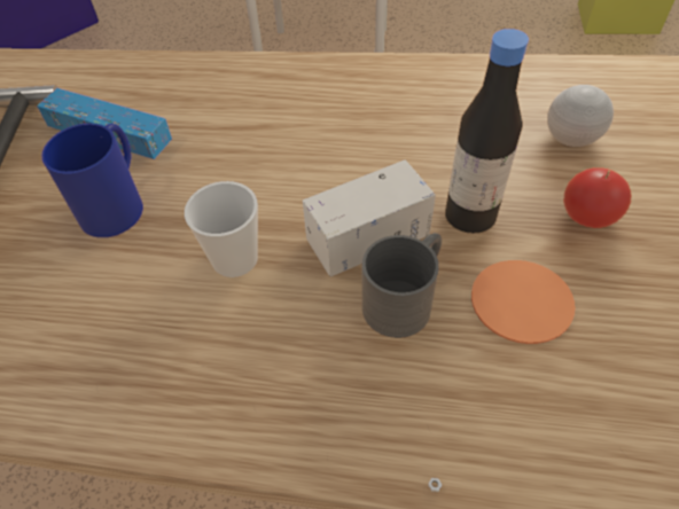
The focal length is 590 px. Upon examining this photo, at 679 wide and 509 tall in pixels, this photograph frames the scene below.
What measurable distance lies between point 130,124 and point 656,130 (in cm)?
68.7

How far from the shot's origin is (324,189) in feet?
2.455

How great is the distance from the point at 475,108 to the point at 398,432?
31.8cm

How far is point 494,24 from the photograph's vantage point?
2.189m

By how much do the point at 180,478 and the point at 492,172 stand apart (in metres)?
0.428

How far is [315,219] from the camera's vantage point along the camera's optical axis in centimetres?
62.7

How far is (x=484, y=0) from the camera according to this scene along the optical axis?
228.9cm

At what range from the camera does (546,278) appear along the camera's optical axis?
25.70 inches

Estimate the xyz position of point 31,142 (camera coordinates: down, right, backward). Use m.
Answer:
(-0.164, -0.449, -0.825)

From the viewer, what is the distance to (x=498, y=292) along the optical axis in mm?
642

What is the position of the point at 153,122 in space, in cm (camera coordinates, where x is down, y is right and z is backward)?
(-18.0, -25.3, -78.3)

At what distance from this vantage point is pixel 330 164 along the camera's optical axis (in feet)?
2.545

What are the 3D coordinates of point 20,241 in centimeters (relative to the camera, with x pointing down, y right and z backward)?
(-1.7, -40.2, -71.0)

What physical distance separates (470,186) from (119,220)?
41.1cm

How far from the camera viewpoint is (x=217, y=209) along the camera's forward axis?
25.92 inches

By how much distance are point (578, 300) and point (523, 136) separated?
25.5cm

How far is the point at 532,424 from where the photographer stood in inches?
21.97
